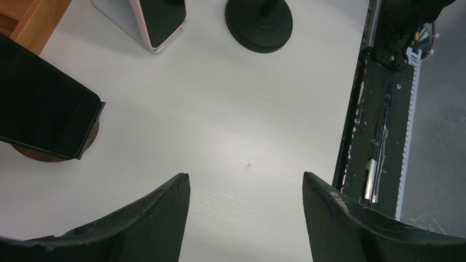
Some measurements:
Prompt: do i go right to grab the wooden tray at pixel (27, 17)? Return a boolean.
Response: false

Prompt: The phone at pixel (39, 109) — how far ahead of the fingertips along the approach axis?
Response: 0.095 m

Prompt: fingertips to the stand at pixel (258, 16), forward component along the gripper's pointing direction only?
Response: 0.343 m

Prompt: aligned with the stand at pixel (258, 16) within 0.045 m? Return a boolean.
Response: false

Prompt: Left/right offset of the phone at pixel (39, 109) with respect to the end effector?
Response: left 0.180 m

Prompt: If we only count the gripper's forward direction, how far is the wooden tray at pixel (27, 17) from the fingertips?
Response: 0.207 m

